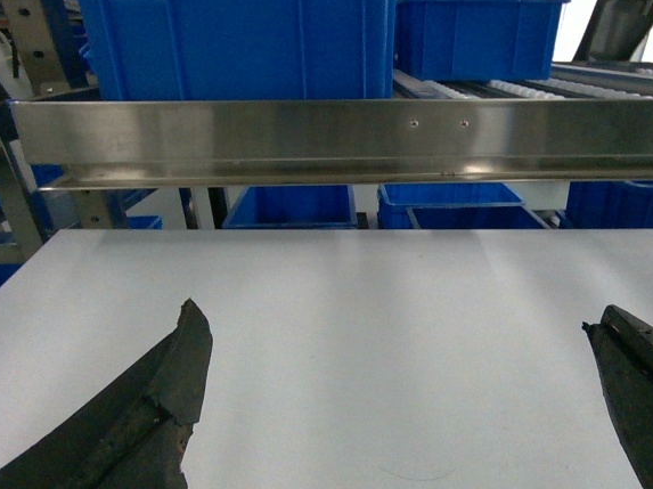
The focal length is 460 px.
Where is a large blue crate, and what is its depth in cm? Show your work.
Location: (235, 23)
Opposite edges: (83, 22), (393, 22)
Span in pixels = 393 - 83 = 310 px
Real span ≈ 32.5 cm
Depth = focal length × real span / span in pixels = 460 × 32.5 / 310 = 48.2 cm
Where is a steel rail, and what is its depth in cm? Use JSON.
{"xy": [366, 141], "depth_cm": 52.7}
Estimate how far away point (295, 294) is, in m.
0.507
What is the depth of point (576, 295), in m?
0.515
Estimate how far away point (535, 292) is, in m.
0.517
